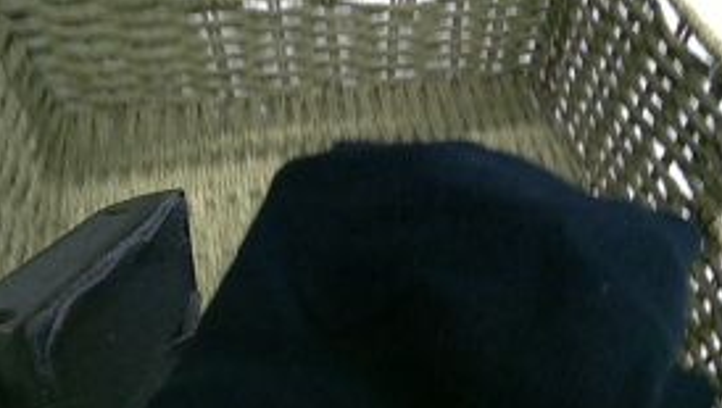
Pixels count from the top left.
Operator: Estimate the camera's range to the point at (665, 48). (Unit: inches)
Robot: 8.0 in
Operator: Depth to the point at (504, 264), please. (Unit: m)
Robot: 0.133 m
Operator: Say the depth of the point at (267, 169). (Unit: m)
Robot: 0.287 m
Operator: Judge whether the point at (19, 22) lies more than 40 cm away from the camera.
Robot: No
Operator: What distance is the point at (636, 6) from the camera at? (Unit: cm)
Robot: 21.6 cm
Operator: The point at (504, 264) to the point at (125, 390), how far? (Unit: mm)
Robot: 85 mm
